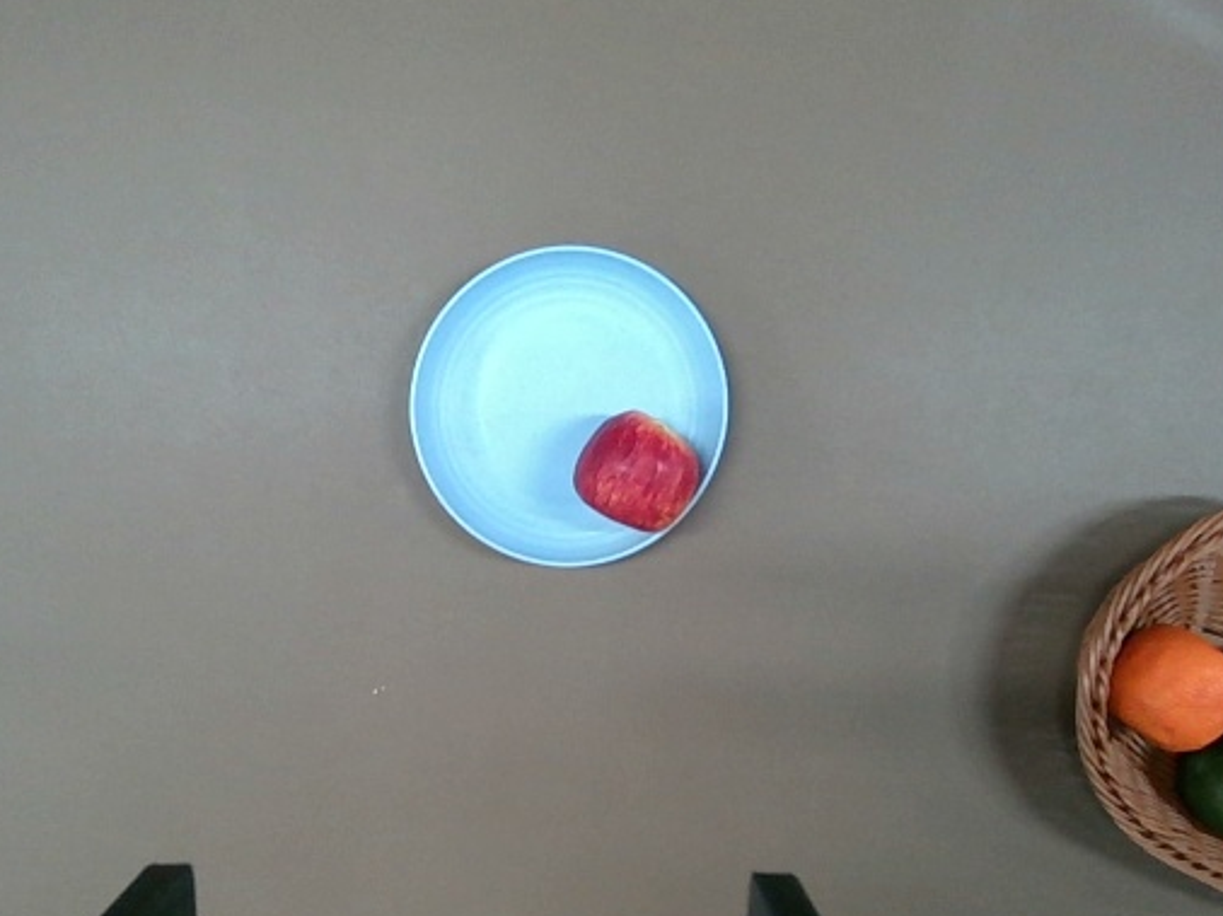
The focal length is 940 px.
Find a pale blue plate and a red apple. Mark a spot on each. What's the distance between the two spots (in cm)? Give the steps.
Pale blue plate: at (513, 395), depth: about 60.4 cm
Red apple: at (639, 470), depth: about 56.4 cm
Difference in the image plane: about 9.3 cm
Depth difference = 60.4 - 56.4 = 4.0 cm
Total distance = sqrt(difference in the image plane^2 + depth difference^2) = sqrt(9.3^2 + 4.0^2) = 10.1 cm
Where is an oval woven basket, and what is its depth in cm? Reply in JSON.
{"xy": [1129, 781], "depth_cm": 59.8}
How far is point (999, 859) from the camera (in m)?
0.643
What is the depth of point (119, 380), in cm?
61.6
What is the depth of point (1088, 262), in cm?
58.9
